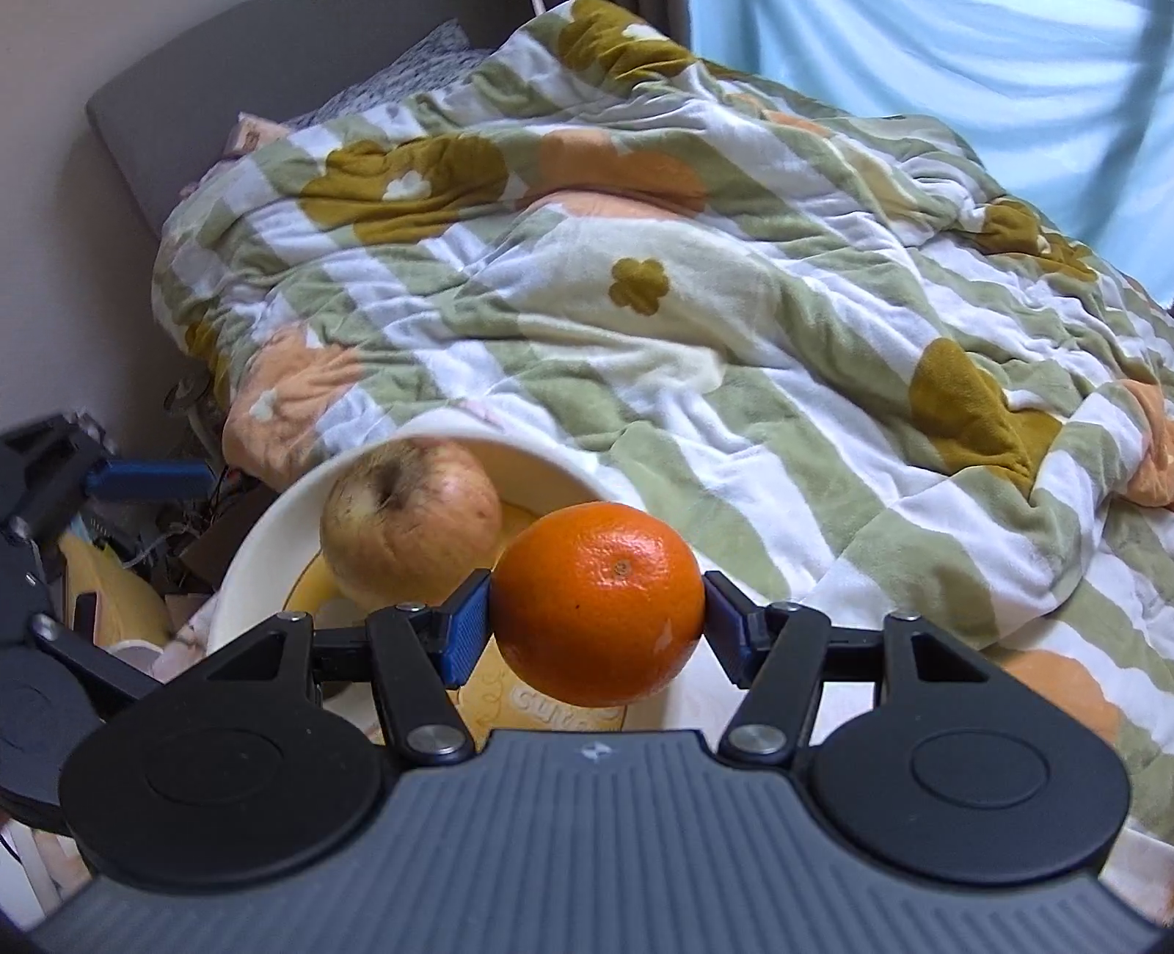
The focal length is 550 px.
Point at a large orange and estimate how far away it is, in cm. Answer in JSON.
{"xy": [596, 594], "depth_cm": 11.3}
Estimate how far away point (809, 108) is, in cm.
83.2
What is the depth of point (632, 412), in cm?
50.7
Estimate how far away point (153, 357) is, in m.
0.85
